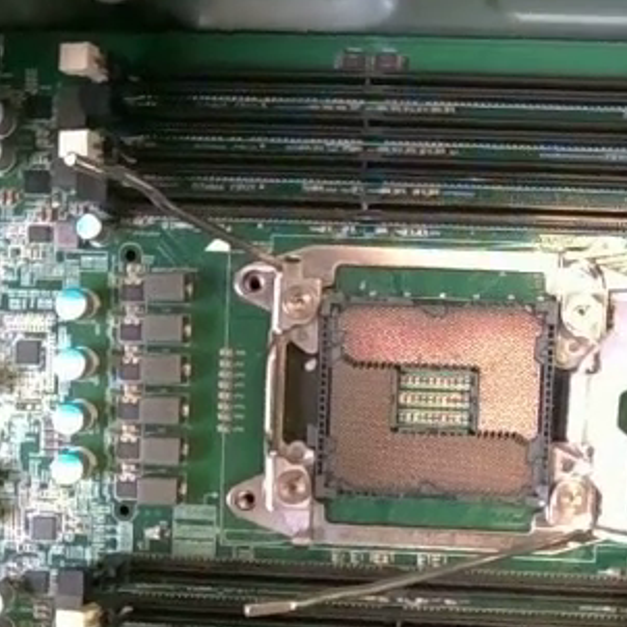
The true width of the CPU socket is 86 millimeters.
